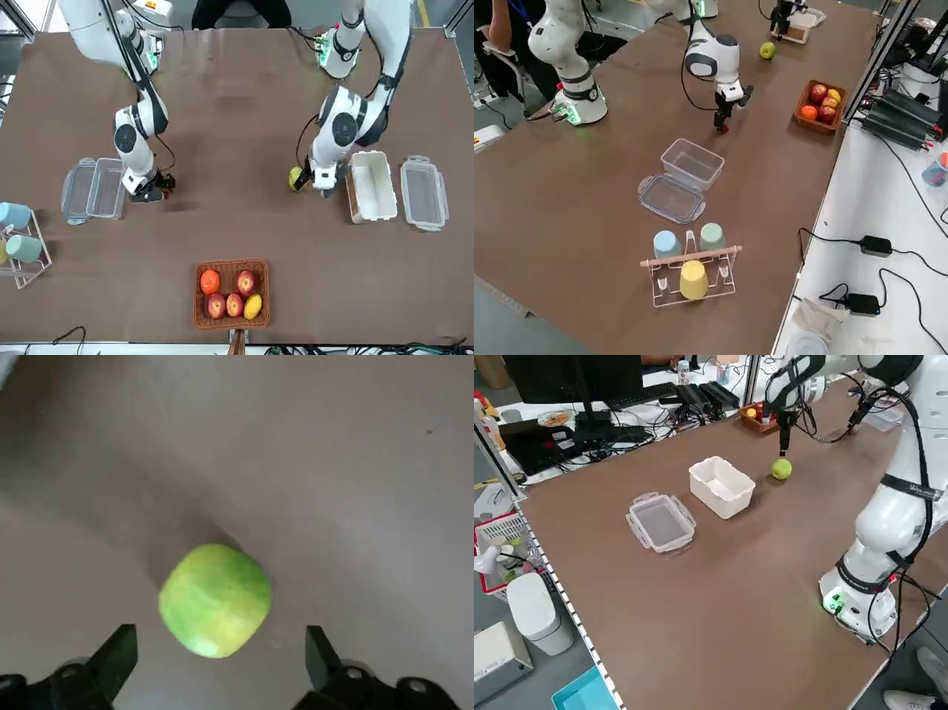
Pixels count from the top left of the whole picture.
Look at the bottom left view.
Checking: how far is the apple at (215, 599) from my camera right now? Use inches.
7.4 in from the camera.
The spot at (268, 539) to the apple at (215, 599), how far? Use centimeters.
Straight line: 8.0 cm.
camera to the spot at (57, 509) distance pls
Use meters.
It's 0.244 m away.
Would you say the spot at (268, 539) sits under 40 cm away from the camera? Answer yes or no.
Yes.
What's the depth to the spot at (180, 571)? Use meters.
Looks like 0.203 m.
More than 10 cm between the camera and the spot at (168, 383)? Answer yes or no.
Yes.
